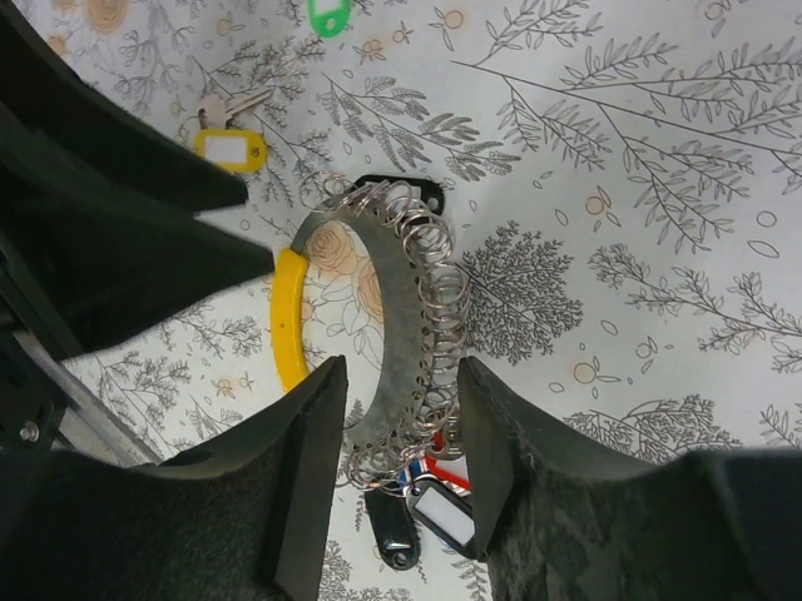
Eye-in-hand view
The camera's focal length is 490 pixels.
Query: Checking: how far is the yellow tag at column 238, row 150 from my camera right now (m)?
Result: 0.271 metres or so.
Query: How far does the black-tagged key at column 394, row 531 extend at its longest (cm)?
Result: Best guess, 4.2 centimetres.
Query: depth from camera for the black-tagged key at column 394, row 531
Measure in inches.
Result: Maybe 9.8 inches.
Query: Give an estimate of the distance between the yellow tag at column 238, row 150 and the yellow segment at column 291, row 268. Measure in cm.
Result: Around 7.5 centimetres, point to point.
